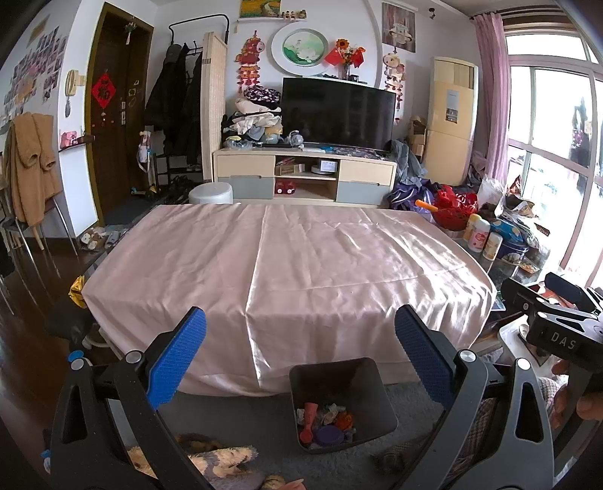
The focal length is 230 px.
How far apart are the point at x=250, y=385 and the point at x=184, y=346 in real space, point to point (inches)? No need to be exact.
18 inches
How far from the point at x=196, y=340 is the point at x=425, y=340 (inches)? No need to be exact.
4 inches
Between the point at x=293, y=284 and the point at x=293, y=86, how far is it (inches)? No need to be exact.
77 inches
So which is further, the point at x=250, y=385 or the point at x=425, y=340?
The point at x=250, y=385
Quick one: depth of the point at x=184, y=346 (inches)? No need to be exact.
4 inches
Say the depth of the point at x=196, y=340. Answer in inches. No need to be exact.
4 inches
